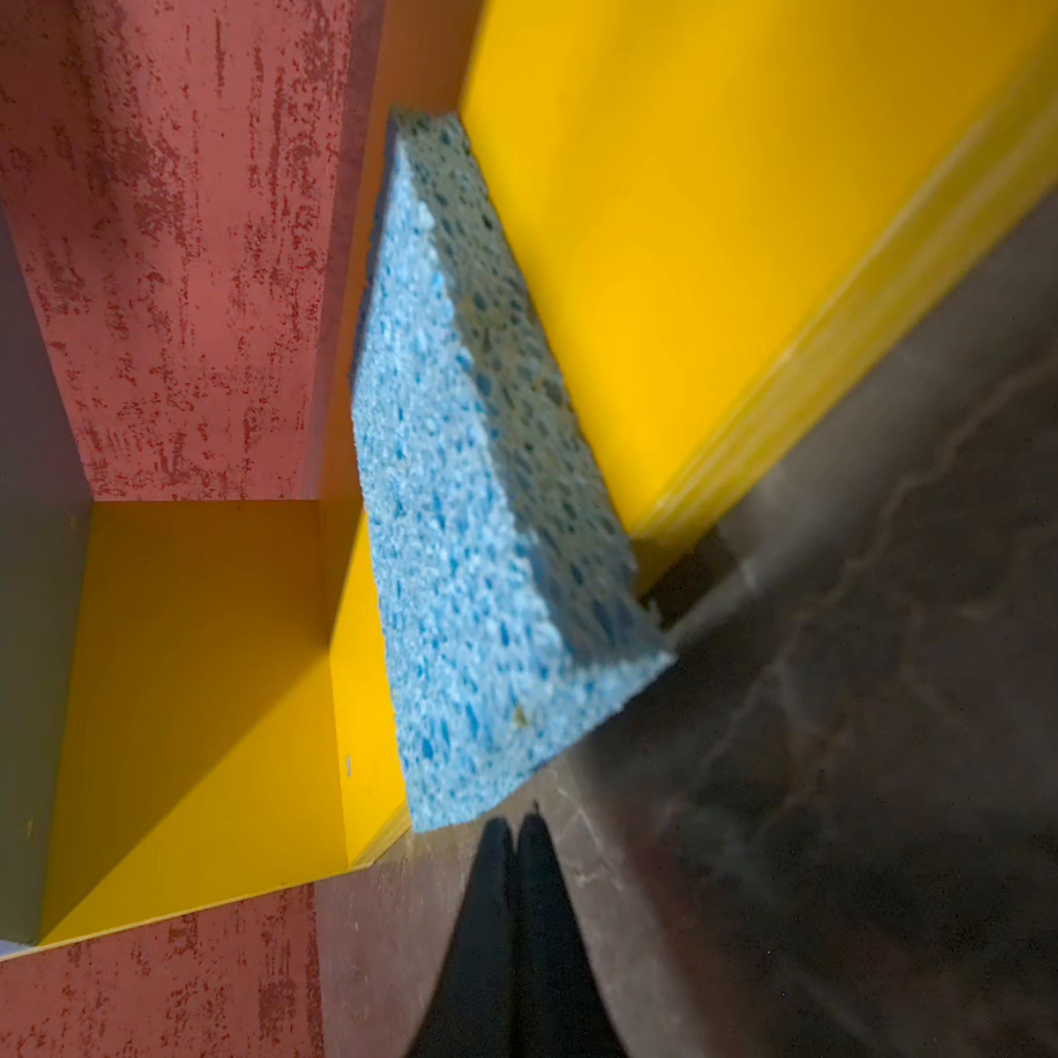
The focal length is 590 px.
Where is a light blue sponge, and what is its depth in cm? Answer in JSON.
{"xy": [466, 549], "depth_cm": 8.7}
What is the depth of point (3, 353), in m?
0.213
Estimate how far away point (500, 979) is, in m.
0.064
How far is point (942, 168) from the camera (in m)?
0.042
